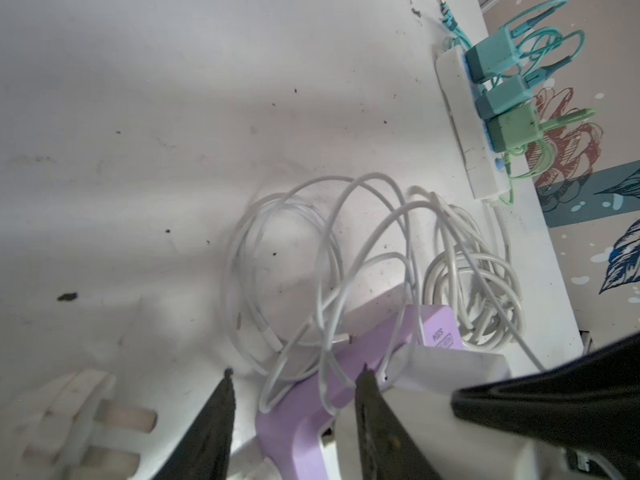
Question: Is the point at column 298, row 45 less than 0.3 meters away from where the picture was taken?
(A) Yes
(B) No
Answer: (A)

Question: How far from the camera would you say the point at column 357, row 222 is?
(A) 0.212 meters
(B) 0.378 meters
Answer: (A)

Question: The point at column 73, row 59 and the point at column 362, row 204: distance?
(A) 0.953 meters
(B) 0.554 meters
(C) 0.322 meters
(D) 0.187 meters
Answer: (D)

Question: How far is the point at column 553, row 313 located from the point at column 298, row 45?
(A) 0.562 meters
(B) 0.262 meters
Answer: (A)

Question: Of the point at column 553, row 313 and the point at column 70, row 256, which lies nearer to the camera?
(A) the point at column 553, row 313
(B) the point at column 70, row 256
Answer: (B)

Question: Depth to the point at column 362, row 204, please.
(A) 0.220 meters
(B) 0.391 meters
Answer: (A)

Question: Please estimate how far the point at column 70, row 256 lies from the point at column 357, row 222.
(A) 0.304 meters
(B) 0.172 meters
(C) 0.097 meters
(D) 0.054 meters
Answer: (B)

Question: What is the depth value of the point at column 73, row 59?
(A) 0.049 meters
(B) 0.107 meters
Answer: (B)

